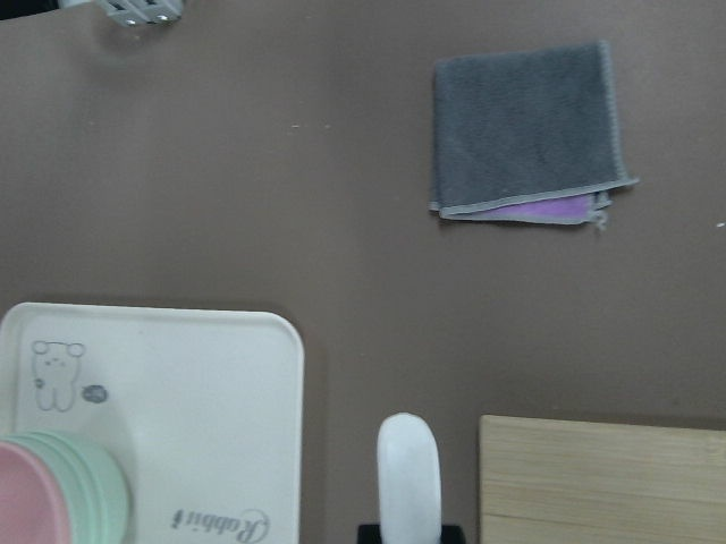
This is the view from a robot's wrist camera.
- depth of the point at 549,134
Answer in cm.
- 37.4 cm
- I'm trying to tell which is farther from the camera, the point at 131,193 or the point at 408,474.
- the point at 131,193
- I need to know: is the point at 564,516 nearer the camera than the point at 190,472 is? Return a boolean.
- true
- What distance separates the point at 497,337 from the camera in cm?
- 38.0 cm
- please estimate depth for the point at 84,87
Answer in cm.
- 50.2 cm
